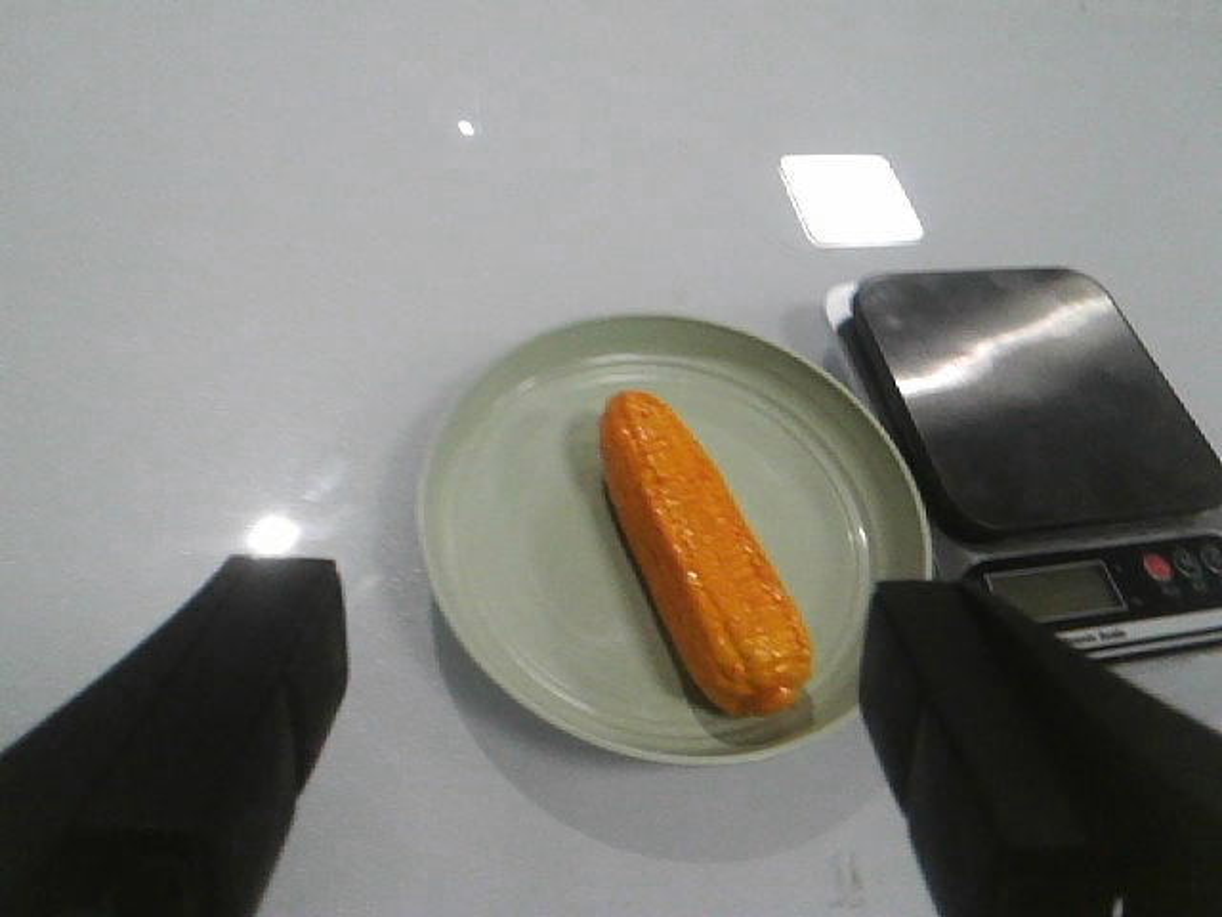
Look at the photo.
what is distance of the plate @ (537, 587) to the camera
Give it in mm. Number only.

347

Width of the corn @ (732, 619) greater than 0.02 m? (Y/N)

Y

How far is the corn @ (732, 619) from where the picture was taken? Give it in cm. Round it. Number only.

31

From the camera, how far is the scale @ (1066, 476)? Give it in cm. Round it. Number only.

38

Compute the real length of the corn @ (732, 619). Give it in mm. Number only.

128

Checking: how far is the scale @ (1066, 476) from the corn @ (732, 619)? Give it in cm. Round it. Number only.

17

